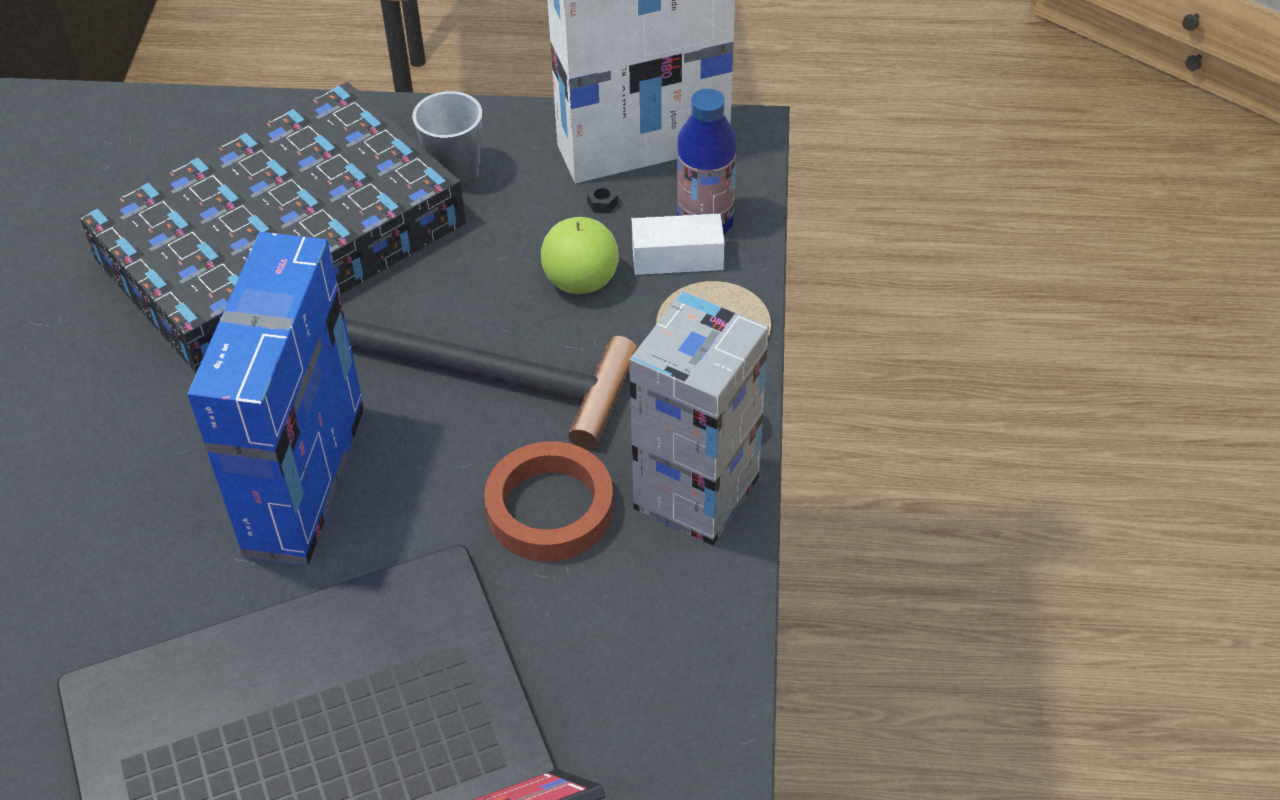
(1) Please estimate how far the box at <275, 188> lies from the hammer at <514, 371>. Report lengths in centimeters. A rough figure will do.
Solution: 31
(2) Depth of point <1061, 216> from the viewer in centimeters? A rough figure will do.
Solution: 278
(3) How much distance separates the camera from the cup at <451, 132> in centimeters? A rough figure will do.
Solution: 166
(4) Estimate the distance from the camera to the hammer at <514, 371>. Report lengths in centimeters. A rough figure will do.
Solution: 148
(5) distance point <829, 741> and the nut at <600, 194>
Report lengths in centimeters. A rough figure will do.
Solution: 88
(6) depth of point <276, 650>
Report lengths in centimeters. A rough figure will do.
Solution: 132
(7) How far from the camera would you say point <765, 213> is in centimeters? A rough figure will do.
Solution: 163
